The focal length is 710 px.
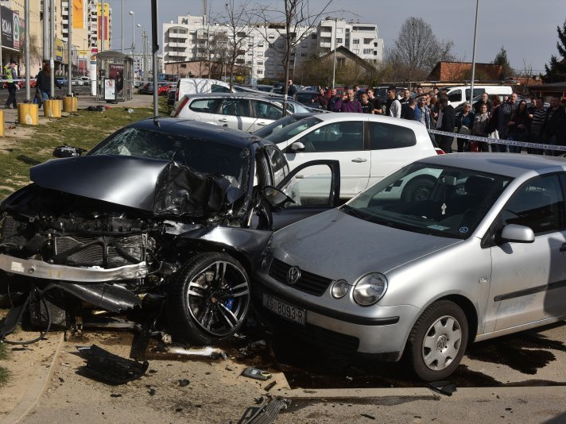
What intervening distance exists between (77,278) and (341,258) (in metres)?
1.97

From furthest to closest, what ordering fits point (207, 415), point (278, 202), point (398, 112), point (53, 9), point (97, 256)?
point (53, 9) > point (398, 112) > point (278, 202) > point (97, 256) > point (207, 415)

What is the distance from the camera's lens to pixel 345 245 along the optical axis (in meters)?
5.54

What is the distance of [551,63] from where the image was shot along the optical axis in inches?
2804

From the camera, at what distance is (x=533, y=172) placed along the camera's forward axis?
614 centimetres

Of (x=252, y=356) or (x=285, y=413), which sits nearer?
(x=285, y=413)

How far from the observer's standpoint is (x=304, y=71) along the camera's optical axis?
7863 centimetres

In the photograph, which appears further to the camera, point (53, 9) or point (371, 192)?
point (53, 9)

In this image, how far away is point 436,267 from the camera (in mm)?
5168

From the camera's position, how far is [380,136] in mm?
12107

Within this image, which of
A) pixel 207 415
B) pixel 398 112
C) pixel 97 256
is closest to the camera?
pixel 207 415

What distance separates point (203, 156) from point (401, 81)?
63279 mm

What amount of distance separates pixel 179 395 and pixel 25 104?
60.4ft

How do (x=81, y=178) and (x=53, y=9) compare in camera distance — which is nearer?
(x=81, y=178)

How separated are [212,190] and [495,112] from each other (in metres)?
13.5

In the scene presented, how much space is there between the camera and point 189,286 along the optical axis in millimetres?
5525

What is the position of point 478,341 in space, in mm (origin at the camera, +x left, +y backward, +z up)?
(-1631, -5943, -1086)

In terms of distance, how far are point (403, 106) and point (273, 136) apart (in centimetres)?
866

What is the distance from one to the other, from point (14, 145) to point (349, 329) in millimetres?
13025

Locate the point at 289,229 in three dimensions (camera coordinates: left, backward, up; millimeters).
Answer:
(-60, -6289, -158)

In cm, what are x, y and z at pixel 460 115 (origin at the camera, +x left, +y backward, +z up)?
(-520, -2081, 283)

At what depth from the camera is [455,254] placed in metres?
5.31

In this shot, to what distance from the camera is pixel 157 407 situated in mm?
4575
